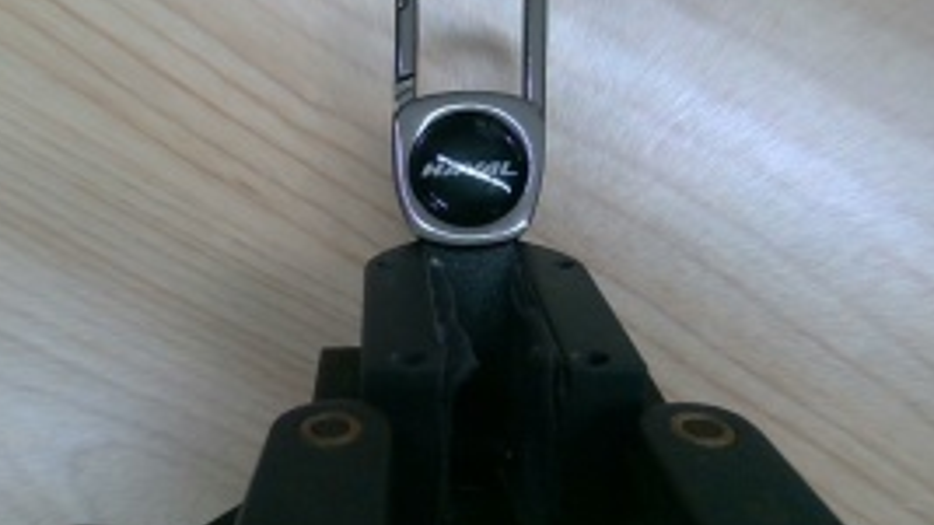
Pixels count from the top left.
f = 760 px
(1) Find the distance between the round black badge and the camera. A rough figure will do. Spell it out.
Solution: nine centimetres
